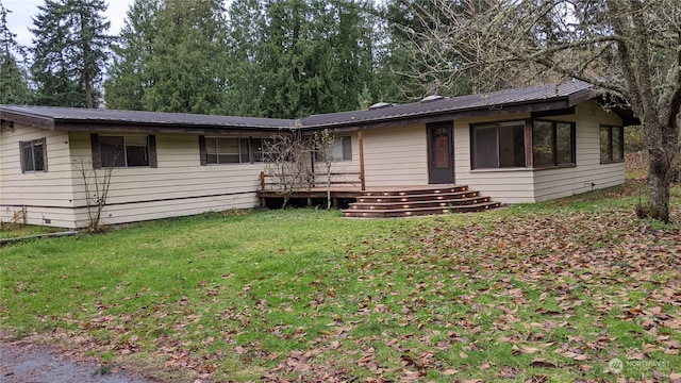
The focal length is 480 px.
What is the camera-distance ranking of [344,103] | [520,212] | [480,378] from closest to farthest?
[480,378], [520,212], [344,103]

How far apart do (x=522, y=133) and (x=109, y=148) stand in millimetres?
10570

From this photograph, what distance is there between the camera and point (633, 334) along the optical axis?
12.0ft

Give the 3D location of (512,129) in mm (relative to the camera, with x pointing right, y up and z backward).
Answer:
(4497, 1629, -12492)

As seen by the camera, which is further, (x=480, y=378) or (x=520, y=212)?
(x=520, y=212)

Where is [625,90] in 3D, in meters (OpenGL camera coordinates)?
(4.54, 1.61, -7.62)

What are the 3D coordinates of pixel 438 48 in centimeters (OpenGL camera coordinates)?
(184, 267, -892)

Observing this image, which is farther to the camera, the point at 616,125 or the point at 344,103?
the point at 344,103

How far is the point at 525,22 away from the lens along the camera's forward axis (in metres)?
6.63

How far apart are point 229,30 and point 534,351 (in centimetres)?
3450

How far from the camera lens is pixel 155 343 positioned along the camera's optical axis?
4.62 metres

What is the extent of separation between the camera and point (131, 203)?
12.4 m

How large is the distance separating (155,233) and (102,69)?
3096 centimetres

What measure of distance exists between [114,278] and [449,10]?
21.0 feet

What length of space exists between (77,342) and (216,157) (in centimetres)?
1031

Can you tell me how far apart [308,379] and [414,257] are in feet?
11.4

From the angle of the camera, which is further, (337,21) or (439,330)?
(337,21)

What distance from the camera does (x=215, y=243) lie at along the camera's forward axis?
916cm

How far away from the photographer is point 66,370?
4145 millimetres

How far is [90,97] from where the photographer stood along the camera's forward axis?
35.8 metres

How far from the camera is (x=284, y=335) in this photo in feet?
14.5

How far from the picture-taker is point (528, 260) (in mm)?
6137

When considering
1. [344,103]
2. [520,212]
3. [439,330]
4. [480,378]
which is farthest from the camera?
[344,103]
